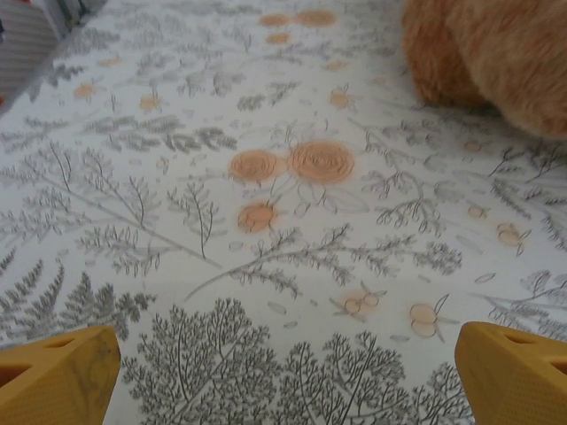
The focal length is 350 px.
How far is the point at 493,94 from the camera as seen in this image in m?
0.167

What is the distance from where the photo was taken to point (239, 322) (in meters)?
0.151

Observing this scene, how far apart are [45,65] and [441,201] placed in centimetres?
34.0

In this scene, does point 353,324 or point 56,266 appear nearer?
point 353,324

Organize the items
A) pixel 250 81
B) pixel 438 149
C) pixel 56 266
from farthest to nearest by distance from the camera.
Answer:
pixel 250 81 → pixel 438 149 → pixel 56 266

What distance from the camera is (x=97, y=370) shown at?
85 millimetres

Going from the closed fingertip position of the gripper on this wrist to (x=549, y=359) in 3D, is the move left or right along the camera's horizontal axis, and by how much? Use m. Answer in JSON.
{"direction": "right", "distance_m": 0.052}

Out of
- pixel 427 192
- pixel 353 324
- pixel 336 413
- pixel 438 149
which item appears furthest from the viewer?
pixel 438 149

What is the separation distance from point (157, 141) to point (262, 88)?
90 mm

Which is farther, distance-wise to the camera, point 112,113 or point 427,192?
point 112,113

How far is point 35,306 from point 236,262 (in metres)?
0.093

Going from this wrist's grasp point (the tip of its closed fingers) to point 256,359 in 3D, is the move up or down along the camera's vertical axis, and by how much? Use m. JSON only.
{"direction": "down", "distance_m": 0.025}

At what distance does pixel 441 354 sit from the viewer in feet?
0.462

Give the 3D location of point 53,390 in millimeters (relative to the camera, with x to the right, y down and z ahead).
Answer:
(-46, 36, 70)

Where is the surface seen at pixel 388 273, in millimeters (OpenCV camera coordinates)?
(51, 29, 165)

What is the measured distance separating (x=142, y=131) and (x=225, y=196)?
86 mm

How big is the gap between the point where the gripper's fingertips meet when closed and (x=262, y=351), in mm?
56

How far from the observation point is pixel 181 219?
0.187 meters

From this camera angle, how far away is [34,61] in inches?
14.78

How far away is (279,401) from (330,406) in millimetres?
19

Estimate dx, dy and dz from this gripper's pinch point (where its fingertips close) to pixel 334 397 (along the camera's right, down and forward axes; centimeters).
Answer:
(1.9, 3.6, 3.8)

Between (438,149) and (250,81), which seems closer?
(438,149)

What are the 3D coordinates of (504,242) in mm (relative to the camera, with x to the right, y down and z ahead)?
(113, 15, 174)

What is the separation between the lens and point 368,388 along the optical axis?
0.439 feet

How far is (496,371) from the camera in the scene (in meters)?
0.077

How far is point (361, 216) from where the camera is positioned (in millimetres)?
186

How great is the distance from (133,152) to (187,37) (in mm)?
158
